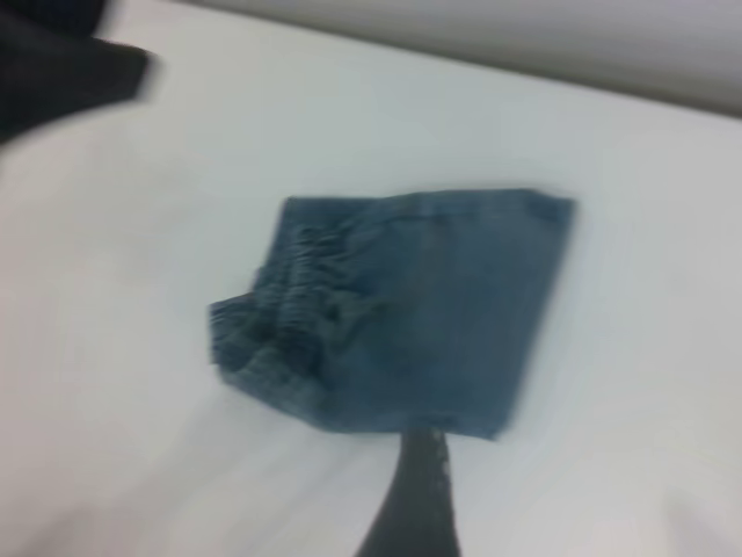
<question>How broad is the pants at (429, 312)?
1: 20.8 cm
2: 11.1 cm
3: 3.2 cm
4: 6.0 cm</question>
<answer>1</answer>
